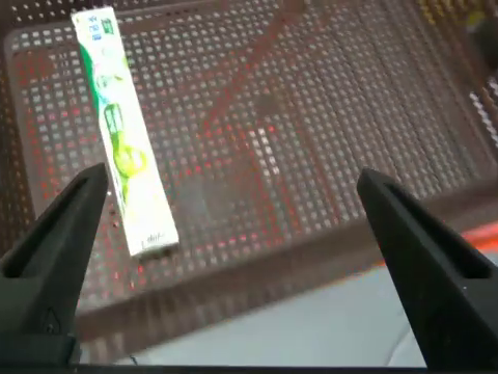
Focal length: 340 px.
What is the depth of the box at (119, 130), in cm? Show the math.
True size ≈ 3.9 cm
Edges: (101, 135), (145, 124)
Size in the image = sqrt((145 - 101)^2 + (135 - 124)^2) = 45 px
Distance = focal length * true size / size in the image = 340 * 3.9 / 45 = 29.5 cm
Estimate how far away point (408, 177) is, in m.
0.377
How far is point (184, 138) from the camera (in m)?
0.343
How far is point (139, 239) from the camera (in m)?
0.279
